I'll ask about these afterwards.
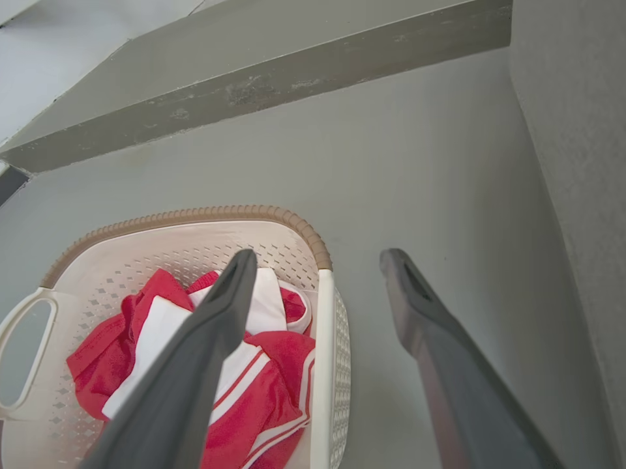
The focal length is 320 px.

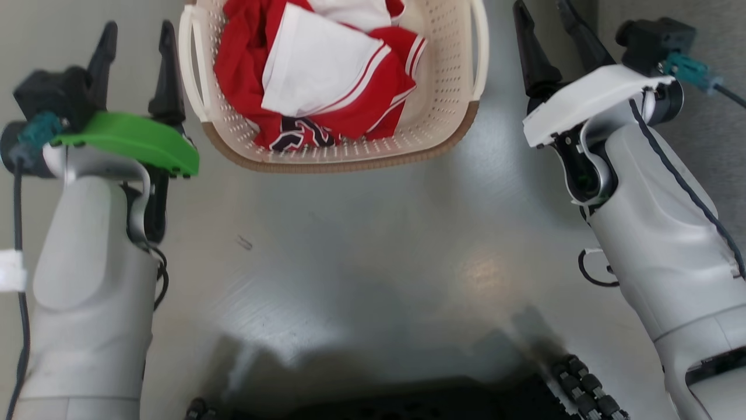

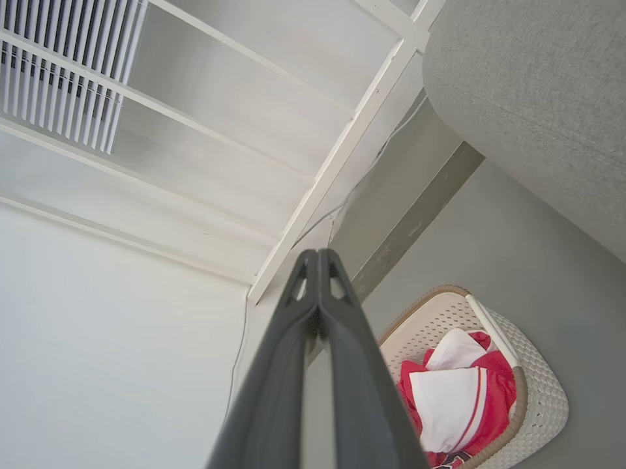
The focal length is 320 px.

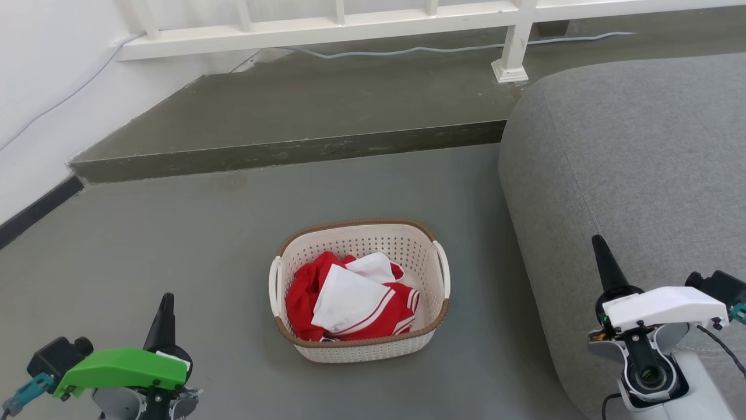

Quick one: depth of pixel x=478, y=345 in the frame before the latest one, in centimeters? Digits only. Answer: 50.2
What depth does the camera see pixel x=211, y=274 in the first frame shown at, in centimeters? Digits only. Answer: 34.4
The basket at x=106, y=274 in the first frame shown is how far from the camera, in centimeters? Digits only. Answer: 33.3
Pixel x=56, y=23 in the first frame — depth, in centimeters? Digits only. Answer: 57.9
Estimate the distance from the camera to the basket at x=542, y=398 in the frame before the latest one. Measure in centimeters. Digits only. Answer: 35.1
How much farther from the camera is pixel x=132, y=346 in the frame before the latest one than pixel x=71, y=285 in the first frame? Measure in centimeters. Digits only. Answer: 57.4
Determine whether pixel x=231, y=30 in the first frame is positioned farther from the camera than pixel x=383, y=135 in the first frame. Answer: Yes
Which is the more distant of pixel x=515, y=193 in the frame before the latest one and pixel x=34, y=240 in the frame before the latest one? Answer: pixel x=34, y=240 in the frame before the latest one
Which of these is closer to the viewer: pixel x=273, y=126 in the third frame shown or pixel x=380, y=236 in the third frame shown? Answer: pixel x=380, y=236 in the third frame shown
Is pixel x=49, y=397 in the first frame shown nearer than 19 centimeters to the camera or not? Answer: No
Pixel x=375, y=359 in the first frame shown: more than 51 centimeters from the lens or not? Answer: No
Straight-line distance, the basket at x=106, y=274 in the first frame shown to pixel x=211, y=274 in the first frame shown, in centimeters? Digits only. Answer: 11.1
